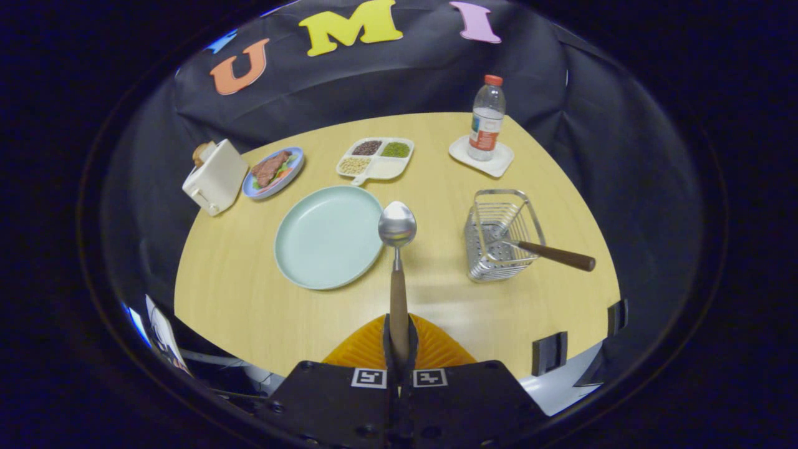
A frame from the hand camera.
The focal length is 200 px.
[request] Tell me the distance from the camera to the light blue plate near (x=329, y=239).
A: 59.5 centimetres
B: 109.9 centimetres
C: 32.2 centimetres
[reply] C: 32.2 centimetres
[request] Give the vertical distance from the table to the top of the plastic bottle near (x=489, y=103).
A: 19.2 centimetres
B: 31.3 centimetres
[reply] A: 19.2 centimetres
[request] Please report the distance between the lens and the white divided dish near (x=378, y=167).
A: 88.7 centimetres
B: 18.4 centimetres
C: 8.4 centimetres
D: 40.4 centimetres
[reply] D: 40.4 centimetres
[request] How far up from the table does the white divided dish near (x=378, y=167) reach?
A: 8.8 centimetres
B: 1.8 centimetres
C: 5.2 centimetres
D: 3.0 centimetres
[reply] B: 1.8 centimetres
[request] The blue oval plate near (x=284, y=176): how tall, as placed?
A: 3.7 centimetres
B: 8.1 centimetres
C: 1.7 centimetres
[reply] A: 3.7 centimetres
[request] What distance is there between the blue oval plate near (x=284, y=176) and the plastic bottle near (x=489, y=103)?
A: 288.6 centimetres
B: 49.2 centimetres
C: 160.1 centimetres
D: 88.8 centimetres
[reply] B: 49.2 centimetres
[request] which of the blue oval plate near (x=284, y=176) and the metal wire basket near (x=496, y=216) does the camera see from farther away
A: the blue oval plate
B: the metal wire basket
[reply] A: the blue oval plate
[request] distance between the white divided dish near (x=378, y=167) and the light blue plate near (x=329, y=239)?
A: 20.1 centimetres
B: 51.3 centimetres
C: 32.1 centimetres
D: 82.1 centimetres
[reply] A: 20.1 centimetres
